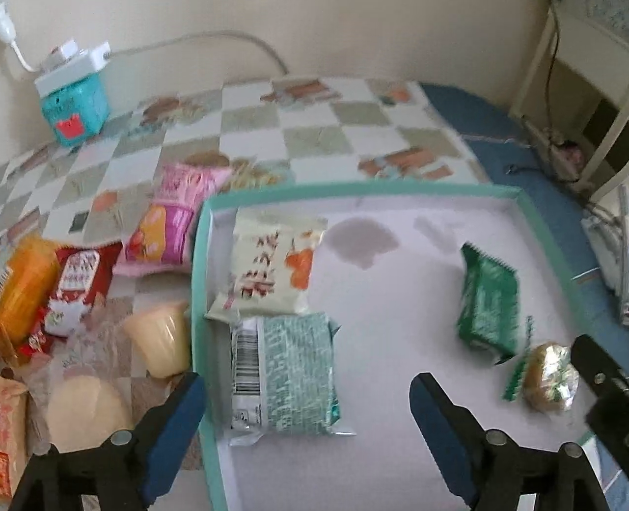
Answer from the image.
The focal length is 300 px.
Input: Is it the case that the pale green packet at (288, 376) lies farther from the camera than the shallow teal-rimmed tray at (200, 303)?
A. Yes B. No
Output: B
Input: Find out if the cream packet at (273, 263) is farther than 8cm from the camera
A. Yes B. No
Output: A
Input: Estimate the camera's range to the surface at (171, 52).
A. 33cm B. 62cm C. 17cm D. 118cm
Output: A
